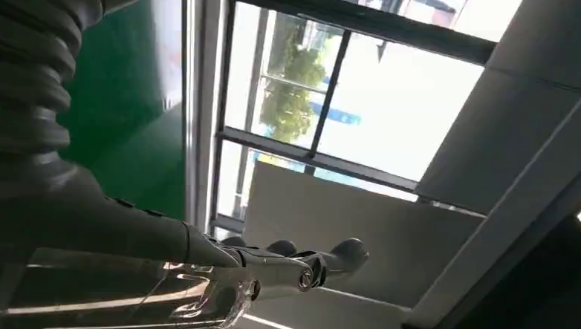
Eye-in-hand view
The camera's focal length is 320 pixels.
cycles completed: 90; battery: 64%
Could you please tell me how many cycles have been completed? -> 90 cycles
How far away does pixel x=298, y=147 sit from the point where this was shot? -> 3.24 meters
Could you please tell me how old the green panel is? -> I'm sorry, but I can't tell the green panel's age from a photo.
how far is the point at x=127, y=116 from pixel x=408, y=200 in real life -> 2.84 meters
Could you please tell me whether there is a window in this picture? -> Yes, there is a window in the picture.
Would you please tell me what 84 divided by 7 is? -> 84 divided by 7 is 12.
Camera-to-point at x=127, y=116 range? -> 0.74 meters
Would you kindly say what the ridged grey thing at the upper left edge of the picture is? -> It looks like a ribbed, flexible grey sleeve or hose.
